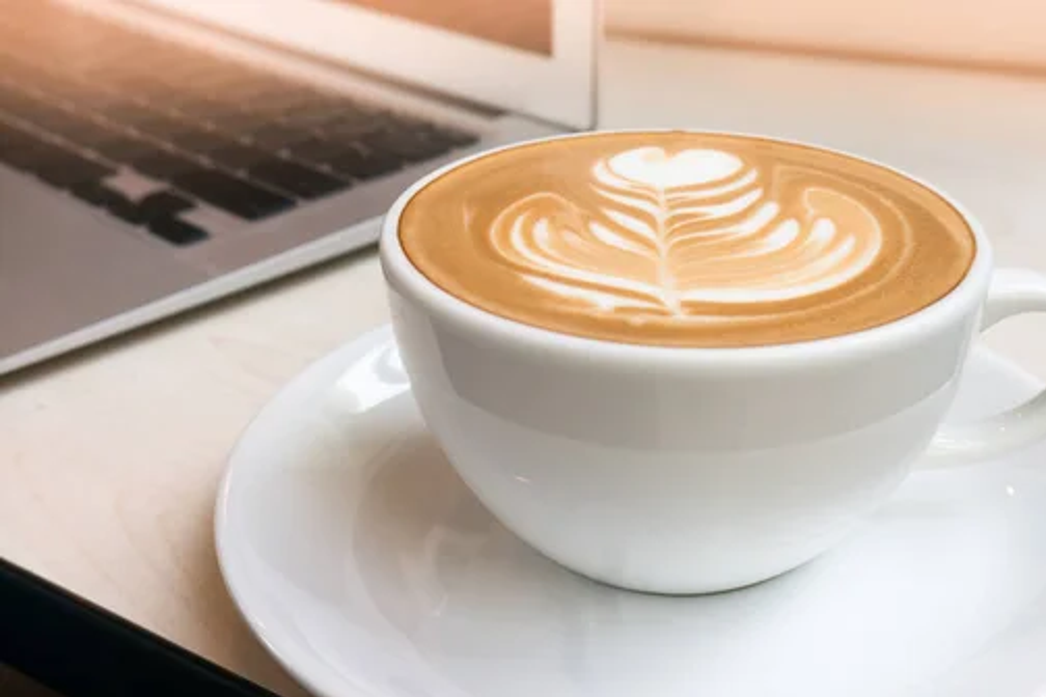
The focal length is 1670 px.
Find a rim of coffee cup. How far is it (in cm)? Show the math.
Position in the image: (663, 353)
Endpoints: (384, 274), (978, 303)
Span in the image = √((978 - 384)² + (303 - 274)²) = 595 px
Real span ≈ 9.7 cm
Distance = focal length × real span / span in the image = 1670 × 9.7 / 595 = 27.2 cm
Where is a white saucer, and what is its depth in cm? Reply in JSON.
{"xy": [671, 664], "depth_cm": 28.4}
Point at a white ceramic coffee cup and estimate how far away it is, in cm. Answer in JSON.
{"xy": [717, 426], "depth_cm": 26.9}
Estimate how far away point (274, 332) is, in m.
0.41
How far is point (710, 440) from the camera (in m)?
0.27
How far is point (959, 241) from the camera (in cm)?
30.7
